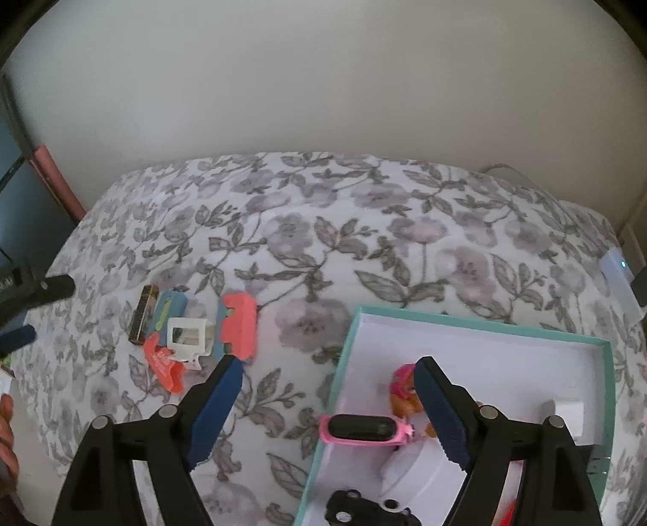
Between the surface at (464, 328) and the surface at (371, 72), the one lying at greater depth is the surface at (371, 72).
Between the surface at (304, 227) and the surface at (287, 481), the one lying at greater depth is the surface at (304, 227).
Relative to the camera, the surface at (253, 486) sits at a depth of 6.0in.
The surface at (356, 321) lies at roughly 8.1in from the camera.
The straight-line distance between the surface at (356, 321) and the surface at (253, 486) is 6.7in.
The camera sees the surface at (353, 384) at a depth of 7.8in.
